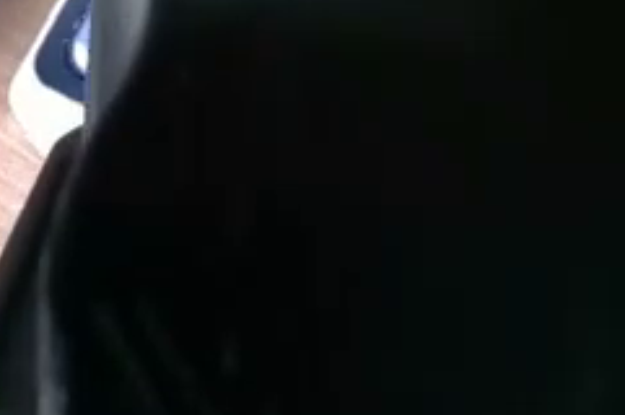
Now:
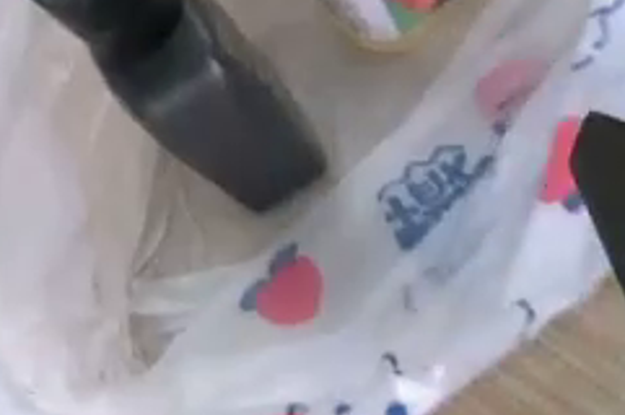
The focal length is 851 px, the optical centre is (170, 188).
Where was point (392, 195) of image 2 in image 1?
out of view
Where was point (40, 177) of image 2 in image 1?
out of view
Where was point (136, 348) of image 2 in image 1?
out of view
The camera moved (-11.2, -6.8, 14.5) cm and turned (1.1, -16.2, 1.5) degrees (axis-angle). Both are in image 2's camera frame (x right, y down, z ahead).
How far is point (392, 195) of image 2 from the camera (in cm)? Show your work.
Same point in image 1: out of view, so can't triangulate
Depth by eye ≈ 28.9 cm
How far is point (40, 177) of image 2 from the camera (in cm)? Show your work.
Same point in image 1: out of view, so can't triangulate
Depth by eye ≈ 31.1 cm
